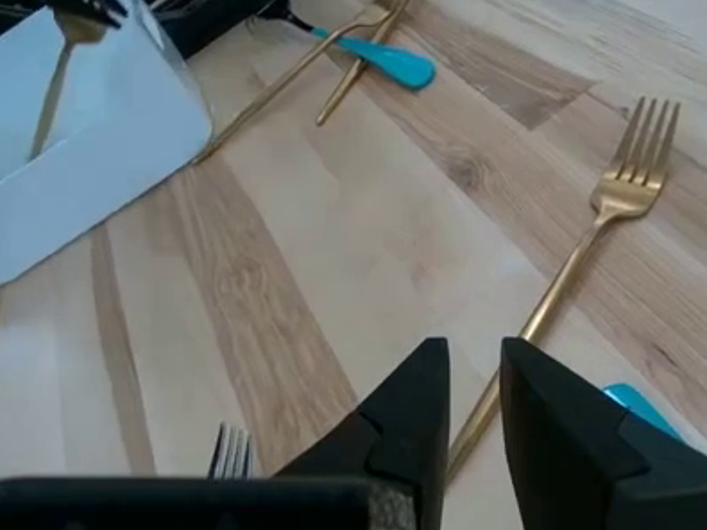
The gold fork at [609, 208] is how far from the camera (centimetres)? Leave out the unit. 22.0
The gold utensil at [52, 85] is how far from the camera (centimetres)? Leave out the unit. 43.9
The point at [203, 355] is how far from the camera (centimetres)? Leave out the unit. 28.0
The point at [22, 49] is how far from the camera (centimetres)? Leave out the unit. 42.2
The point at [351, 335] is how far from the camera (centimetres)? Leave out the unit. 24.6
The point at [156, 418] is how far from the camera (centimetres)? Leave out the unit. 27.1
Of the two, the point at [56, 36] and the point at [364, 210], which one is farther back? point at [56, 36]
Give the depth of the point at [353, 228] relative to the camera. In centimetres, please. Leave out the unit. 28.2
